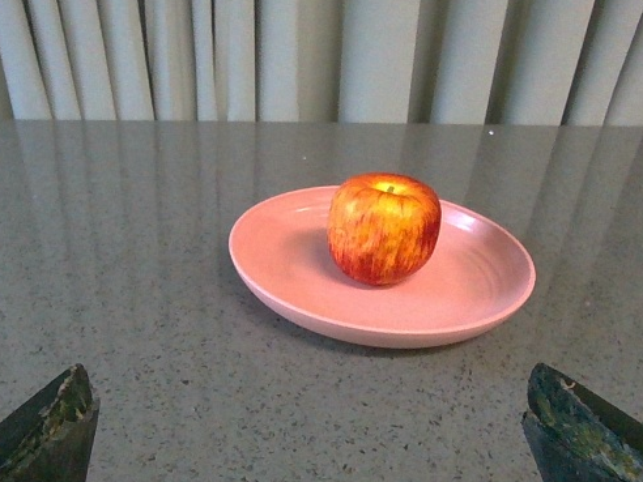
Which way must you shift to be aligned with the plate at column 463, row 308: left or right? Use a full sentence. Answer 'NOT_FOUND' if you can't see it.

Relative to the gripper, the plate at column 463, row 308 is on the right.

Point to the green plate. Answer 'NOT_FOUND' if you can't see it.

NOT_FOUND

The apple at column 384, row 227 sideways from the fingers: how far? Use a full sentence. Answer 'NOT_FOUND' if you can't see it.

I need to move sideways to line up with the apple at column 384, row 227, and the move is 6.7cm right.

